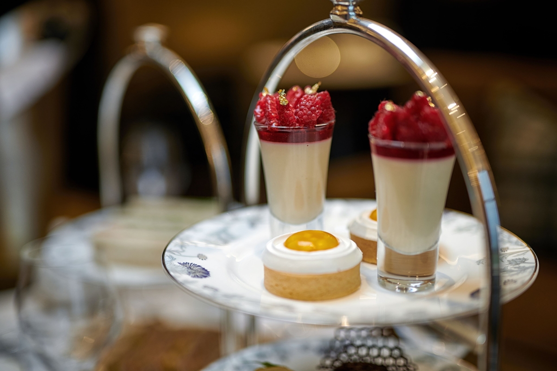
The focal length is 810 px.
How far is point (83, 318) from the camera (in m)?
0.540
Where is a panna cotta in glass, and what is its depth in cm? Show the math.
Location: (409, 190)
Edges: (407, 290), (417, 92)
Size in the image = sqrt((417 - 407)^2 + (290 - 92)^2) = 198 px
True size ≈ 10.7 cm
Depth = focal length * true size / size in the image = 810 * 10.7 / 198 = 43.8 cm
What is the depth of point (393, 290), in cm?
44.1
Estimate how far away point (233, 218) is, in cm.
54.2
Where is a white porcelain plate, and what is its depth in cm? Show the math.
Location: (240, 269)
Edges: (162, 264), (535, 275)
Size in the image = sqrt((535 - 162)^2 + (275 - 264)^2) = 373 px
True size ≈ 20.8 cm
Depth = focal length * true size / size in the image = 810 * 20.8 / 373 = 45.2 cm
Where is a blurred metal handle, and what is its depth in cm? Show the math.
Location: (189, 94)
Edges: (136, 31), (223, 209)
Size in the image = sqrt((223 - 136)^2 + (209 - 31)^2) = 198 px
True size ≈ 15.7 cm
Depth = focal length * true size / size in the image = 810 * 15.7 / 198 = 64.2 cm
